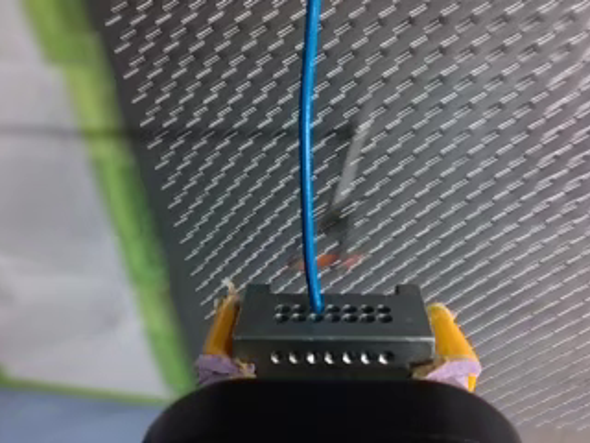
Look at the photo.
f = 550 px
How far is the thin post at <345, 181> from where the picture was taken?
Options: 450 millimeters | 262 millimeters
450 millimeters

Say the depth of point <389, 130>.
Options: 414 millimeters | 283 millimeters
414 millimeters

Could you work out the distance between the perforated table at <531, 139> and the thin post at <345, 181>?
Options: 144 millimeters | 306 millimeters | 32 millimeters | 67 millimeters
144 millimeters

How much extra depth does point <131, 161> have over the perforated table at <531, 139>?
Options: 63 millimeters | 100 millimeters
100 millimeters

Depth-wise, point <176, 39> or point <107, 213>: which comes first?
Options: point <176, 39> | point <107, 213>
point <176, 39>

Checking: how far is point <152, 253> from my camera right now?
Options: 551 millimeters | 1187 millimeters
551 millimeters

